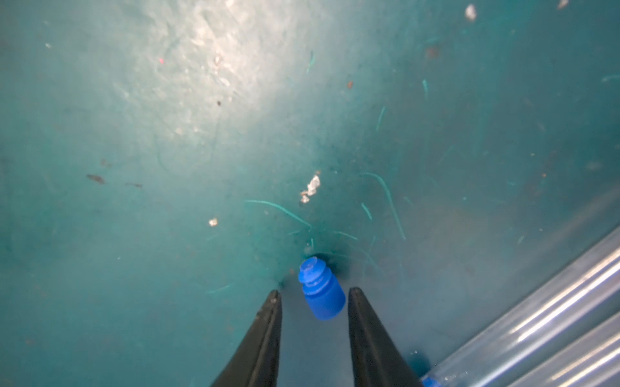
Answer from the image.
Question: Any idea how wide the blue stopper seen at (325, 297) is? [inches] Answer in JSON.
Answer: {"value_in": 0.6}

